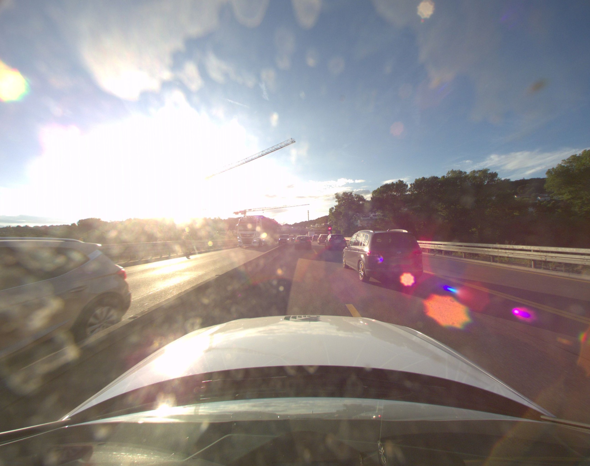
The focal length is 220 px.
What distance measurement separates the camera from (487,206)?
2758 inches

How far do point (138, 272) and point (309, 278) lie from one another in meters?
4.85

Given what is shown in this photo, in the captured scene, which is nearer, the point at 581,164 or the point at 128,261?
the point at 128,261

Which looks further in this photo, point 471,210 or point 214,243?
point 471,210

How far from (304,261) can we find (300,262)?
31cm

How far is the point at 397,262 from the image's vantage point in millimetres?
5887

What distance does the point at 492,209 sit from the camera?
7014 centimetres

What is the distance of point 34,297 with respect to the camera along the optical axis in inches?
89.5

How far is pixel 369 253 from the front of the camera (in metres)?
6.26

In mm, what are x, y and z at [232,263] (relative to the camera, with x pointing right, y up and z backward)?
(-3522, -1657, -11593)

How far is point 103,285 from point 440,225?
289ft

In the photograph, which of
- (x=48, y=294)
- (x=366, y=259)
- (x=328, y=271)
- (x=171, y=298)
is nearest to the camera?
(x=48, y=294)

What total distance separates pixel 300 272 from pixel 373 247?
3.54m

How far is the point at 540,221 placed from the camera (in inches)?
2420

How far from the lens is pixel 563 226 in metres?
59.1

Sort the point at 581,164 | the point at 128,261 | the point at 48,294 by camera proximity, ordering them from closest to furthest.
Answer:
the point at 48,294 < the point at 128,261 < the point at 581,164

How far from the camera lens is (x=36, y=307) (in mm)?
2256

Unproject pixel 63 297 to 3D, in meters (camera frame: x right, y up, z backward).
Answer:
(-2.66, -0.74, -2.49)

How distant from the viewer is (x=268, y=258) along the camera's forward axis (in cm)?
1156

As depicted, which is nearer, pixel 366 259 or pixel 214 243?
pixel 366 259

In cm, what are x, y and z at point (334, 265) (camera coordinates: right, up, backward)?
(166, -156, -1047)

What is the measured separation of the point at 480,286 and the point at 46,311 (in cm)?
863

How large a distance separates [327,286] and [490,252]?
33.5 ft
